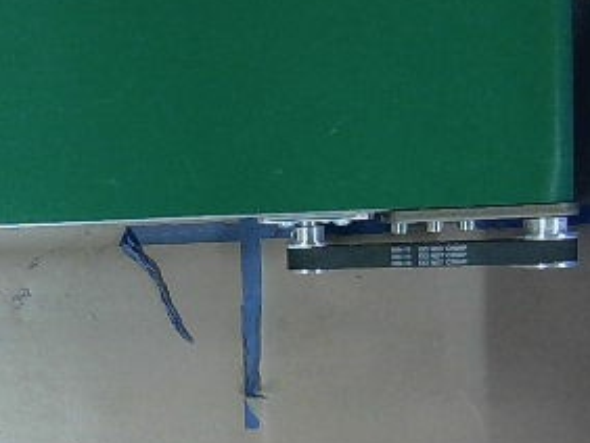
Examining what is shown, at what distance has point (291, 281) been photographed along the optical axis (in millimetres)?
493

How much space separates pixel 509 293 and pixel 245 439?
0.499 feet

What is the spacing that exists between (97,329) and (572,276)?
0.789ft

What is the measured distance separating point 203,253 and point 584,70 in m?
0.207

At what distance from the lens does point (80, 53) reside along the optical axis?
0.413m

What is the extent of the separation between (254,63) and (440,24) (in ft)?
0.261

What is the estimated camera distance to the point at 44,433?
19.12 inches

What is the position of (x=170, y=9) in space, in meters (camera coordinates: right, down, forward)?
(-0.053, -0.090, 0.416)

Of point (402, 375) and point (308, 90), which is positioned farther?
point (402, 375)

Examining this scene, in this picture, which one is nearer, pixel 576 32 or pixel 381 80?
pixel 381 80

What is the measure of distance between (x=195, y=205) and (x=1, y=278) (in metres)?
0.131

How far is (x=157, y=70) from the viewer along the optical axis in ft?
1.365

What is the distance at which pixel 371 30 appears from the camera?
42.2 centimetres

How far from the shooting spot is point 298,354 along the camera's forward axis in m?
0.494

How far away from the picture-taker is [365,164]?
42.2 cm

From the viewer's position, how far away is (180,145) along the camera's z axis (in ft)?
1.367

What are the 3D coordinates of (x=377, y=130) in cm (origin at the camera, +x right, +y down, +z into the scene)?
(3.4, -3.8, 42.3)

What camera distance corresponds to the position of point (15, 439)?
484mm

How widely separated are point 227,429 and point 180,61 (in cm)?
19.2

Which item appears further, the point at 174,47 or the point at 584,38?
the point at 584,38

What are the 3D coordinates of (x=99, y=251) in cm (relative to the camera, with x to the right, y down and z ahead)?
(-9.9, 1.5, 48.6)
